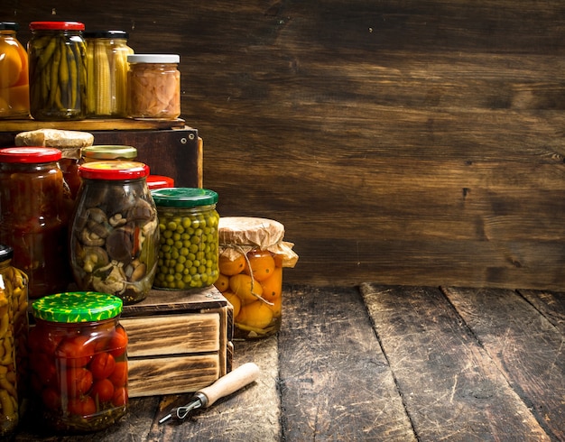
Q1. What's the camera depth reading for the glass jar at (115, 230)? Report lengths in meters.
A1. The estimated depth of the glass jar at (115, 230) from the camera is 1.32 m.

Q2. Judging from the image, how far is pixel (505, 205) from the jar of yellow pepper at (254, 272)? Report lengths in meters.
A2. A straight line from pixel (505, 205) to the jar of yellow pepper at (254, 272) would be 0.50 m long.

Q3. Estimate the real-world distance between the glass jar at (115, 230) and the jar with red pepper at (78, 361). Report lengths in meters.
A3. The glass jar at (115, 230) and the jar with red pepper at (78, 361) sit about 0.15 m from each other.

Q4. How much distance separates the camera from the wooden box at (178, 341)? Report lengths in meters.
A4. Judging by eye, the wooden box at (178, 341) is 1.37 m from the camera.

Q5. Quick one: depth of pixel (433, 332)? Report lengths in meters.
A5. From the viewpoint of this photo, pixel (433, 332) is 1.63 m away.

